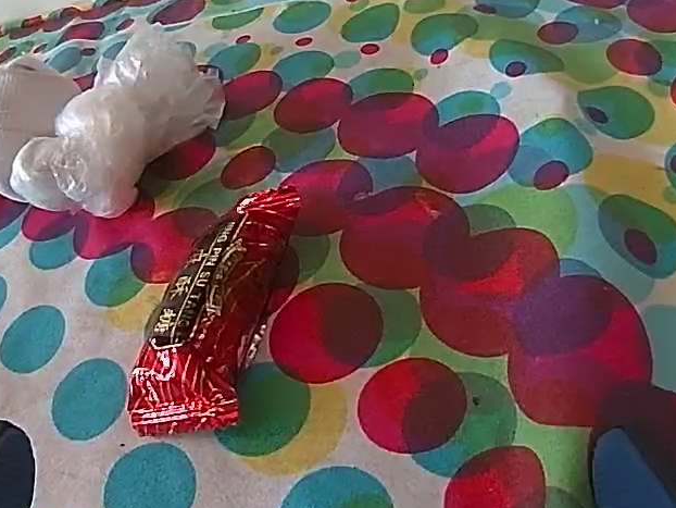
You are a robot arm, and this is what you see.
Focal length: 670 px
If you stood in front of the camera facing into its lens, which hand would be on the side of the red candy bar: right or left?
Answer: right
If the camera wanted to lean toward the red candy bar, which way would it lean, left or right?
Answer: left
